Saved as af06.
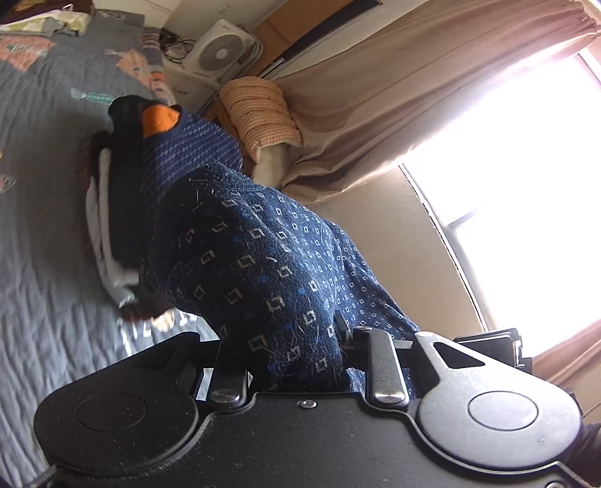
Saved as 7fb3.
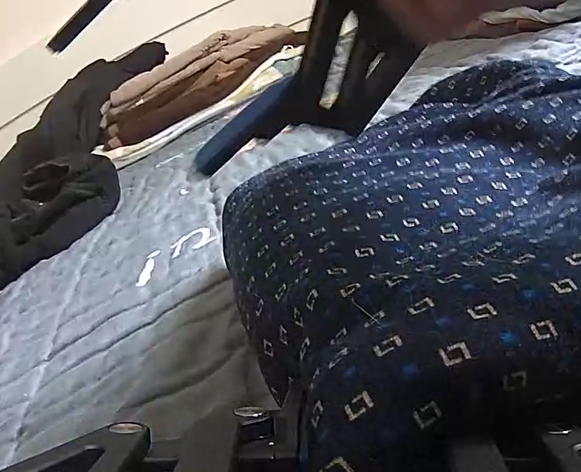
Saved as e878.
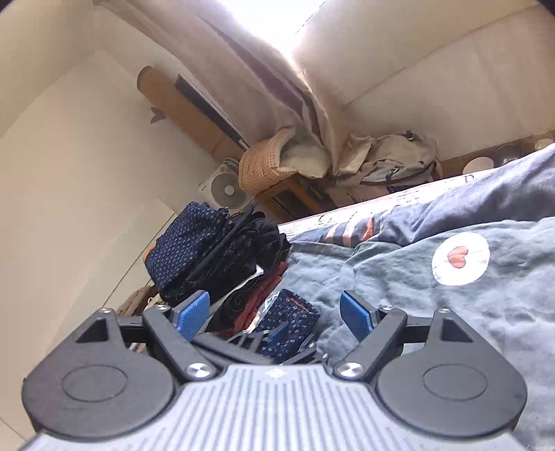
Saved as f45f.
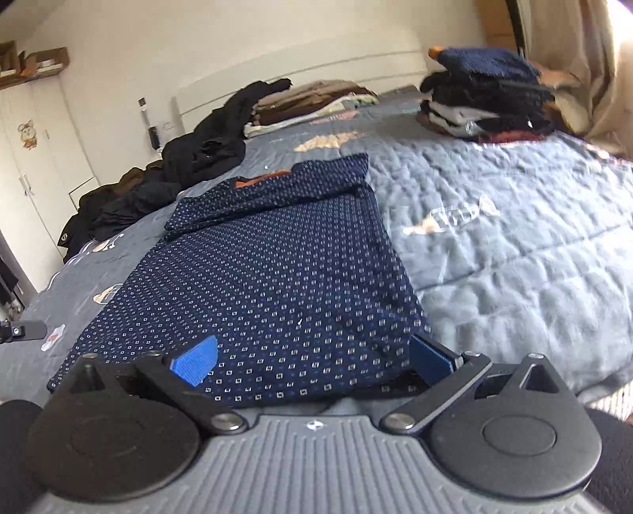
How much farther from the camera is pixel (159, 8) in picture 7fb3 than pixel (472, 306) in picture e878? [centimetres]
159.9 centimeters
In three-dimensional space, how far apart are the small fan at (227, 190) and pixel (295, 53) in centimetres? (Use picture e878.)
101.1 centimeters
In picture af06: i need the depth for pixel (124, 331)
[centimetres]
41.1 centimeters
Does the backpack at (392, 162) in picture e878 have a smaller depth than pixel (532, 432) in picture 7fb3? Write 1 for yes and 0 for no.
0
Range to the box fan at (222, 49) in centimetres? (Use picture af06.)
105.6 centimeters
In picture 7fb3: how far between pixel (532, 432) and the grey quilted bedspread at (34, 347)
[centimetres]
43.9 centimeters
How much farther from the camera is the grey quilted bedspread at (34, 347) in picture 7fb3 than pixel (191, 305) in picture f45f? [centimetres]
10.7 centimeters
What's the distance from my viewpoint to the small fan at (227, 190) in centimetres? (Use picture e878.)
168.0 centimeters
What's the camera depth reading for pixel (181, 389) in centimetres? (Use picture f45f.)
6.8 centimeters
